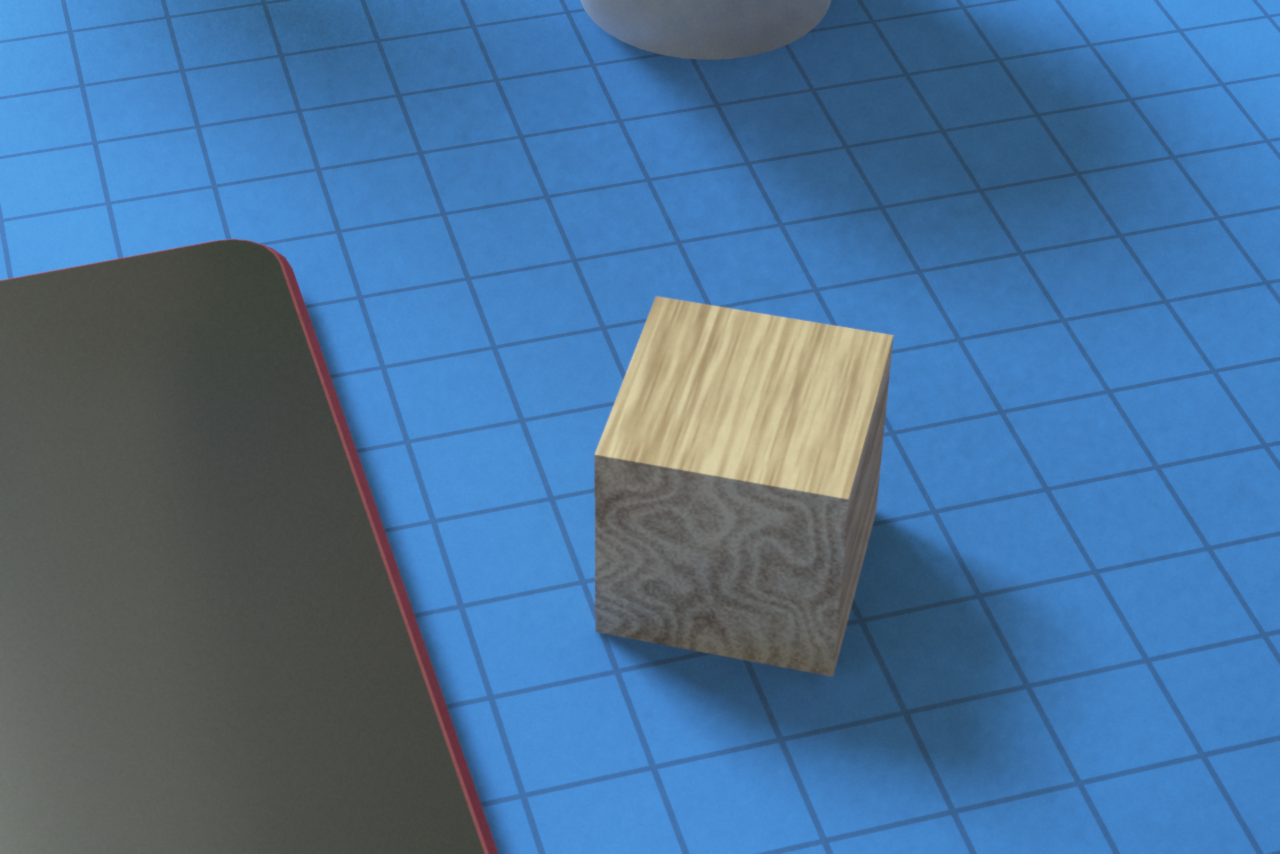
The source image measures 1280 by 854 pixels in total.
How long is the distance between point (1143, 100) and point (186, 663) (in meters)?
0.214

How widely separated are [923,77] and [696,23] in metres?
0.043

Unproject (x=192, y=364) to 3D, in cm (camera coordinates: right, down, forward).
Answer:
(-7.0, -1.0, 40.1)

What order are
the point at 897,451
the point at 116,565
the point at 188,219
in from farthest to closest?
the point at 188,219, the point at 897,451, the point at 116,565

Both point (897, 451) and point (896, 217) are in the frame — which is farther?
point (896, 217)

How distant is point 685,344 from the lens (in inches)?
14.36

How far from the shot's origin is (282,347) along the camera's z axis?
404 mm

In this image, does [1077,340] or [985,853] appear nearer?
[985,853]

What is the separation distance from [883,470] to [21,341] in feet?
0.448

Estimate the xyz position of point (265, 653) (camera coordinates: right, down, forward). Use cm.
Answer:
(-5.2, 3.1, 35.6)

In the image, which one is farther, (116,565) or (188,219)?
(188,219)

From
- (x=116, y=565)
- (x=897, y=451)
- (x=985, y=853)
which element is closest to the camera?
(x=985, y=853)

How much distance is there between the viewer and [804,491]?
34.3cm

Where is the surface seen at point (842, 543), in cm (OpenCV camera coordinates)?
(2.7, 1.6, 34.7)

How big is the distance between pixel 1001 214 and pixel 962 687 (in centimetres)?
11.1

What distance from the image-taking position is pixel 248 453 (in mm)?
386

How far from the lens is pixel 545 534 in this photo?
38.6 cm

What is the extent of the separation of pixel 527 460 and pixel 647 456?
0.176ft

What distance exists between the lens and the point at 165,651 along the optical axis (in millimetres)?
356

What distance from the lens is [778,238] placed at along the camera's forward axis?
0.439 metres

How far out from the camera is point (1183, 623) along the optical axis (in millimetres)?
373

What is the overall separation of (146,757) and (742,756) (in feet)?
0.264

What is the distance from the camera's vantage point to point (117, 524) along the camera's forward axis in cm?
37.5
